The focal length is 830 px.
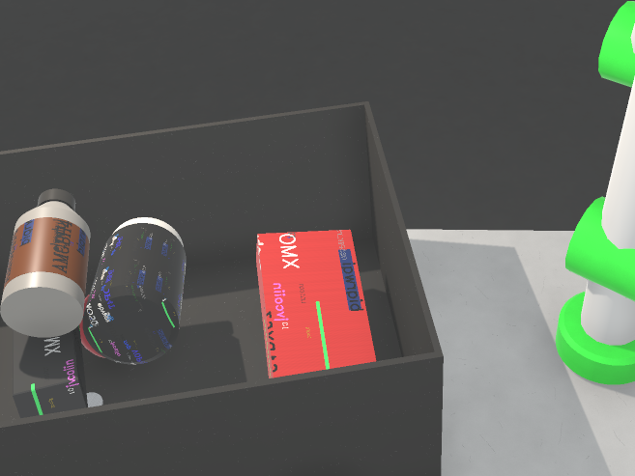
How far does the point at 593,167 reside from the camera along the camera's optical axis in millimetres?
2223

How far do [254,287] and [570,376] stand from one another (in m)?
0.314

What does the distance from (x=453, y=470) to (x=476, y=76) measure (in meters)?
2.080

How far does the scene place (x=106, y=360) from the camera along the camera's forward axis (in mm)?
782

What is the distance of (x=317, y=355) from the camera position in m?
0.684

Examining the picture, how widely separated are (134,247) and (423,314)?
25.8 cm

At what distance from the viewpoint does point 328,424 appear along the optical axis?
575 millimetres

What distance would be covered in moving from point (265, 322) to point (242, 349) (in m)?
0.071

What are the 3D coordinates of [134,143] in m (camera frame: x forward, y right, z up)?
(0.755, -0.163, 0.085)

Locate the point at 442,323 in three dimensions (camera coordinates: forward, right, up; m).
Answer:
(0.780, 0.117, -0.081)

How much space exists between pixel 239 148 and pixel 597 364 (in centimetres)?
37.1

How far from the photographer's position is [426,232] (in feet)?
2.862

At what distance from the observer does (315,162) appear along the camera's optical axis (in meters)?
0.793

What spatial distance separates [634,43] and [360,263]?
13.24 inches

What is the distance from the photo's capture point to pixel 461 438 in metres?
0.688

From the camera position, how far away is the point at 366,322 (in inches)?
27.88

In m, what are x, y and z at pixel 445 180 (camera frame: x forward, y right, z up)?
(2.241, 0.345, 0.157)

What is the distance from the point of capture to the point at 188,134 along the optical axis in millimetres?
755
